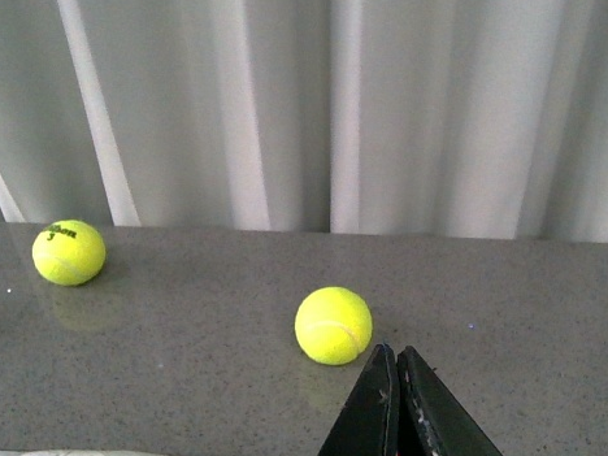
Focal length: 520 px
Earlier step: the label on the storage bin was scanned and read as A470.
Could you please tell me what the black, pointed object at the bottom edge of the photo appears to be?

It appears to be the robot's gripper.

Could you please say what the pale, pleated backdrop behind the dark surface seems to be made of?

It seems to be made of fabric, like a curtain.

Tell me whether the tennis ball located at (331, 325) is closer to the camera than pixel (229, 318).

yes

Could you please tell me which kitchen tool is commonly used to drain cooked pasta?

A colander

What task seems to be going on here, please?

Possibly picking up a tennis ball

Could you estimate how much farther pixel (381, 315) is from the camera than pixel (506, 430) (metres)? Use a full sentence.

With pixel (506, 430) set to zero depth, pixel (381, 315) sits at 0.12 m.

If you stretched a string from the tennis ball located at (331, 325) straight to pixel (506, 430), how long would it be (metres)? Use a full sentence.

Pixel (506, 430) lies at a distance from the tennis ball located at (331, 325) of about 0.16 m.

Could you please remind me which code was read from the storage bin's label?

The code read from the storage bin's label was A470.

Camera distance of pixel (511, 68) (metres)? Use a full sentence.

By my estimate, pixel (511, 68) is 0.53 m from the camera.

